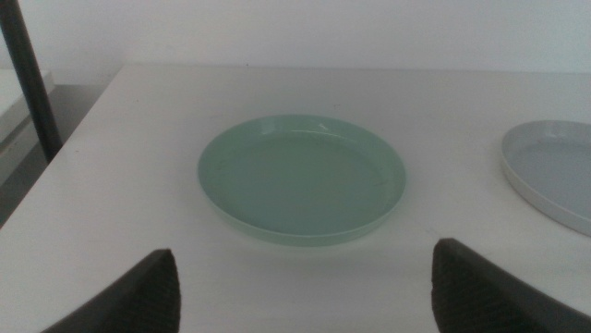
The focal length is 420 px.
Quick one: in the hand's frame, is the dark upright post up or down from the tool line, and how far? [mm]
8 millimetres up
gripper has to go left to reach the dark upright post?
Yes
How far is the green bowl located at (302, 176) beyond where the jaws currently end, along the gripper axis? [mm]
Approximately 252 millimetres
In the approach direction, what's the distance between the fingertips and the dark upright post? [mm]
Approximately 270 millimetres
